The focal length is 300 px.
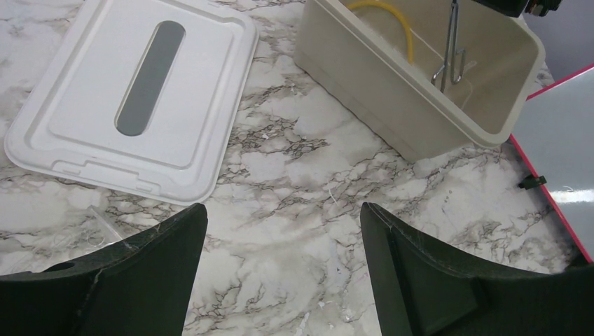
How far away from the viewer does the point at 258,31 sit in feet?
1.448

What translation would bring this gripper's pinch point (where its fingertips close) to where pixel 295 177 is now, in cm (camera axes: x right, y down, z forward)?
(0.1, -1.1, 25.3)

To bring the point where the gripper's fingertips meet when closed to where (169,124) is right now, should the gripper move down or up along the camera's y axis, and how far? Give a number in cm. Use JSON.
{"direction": "up", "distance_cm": 7.4}

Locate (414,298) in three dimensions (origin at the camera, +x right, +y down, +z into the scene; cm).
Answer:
(3.2, 3.5, 8.4)

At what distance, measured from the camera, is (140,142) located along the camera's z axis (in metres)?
0.344

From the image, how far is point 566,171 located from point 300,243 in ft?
1.474

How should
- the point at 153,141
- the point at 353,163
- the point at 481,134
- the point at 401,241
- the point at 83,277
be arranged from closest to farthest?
the point at 83,277 < the point at 401,241 < the point at 481,134 < the point at 153,141 < the point at 353,163

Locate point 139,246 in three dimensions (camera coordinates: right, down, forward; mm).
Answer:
(-48, 22, 89)

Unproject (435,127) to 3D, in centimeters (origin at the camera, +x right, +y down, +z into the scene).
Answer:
(15.8, -5.1, 35.4)

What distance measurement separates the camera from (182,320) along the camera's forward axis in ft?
0.383

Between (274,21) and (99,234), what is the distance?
376 millimetres

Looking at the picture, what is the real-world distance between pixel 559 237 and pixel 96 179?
69.0 centimetres

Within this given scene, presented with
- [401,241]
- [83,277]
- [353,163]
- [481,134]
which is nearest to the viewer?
[83,277]

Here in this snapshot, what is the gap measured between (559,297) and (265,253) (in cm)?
33.9

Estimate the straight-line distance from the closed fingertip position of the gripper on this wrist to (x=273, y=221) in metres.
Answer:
0.233

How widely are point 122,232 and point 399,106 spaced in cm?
34.6

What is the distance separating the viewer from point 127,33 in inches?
14.85

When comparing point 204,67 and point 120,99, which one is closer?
point 120,99

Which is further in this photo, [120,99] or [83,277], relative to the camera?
[120,99]

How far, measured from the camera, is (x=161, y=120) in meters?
0.358

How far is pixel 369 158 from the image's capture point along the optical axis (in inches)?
17.46

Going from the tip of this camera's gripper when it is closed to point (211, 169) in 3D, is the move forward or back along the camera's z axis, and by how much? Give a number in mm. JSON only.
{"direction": "forward", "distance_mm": 210}

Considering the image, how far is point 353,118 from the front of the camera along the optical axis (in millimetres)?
456

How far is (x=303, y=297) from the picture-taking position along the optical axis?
36.1 centimetres

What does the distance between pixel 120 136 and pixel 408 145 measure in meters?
0.362

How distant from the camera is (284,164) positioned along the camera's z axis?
0.403 metres

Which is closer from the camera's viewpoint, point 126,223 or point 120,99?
point 126,223
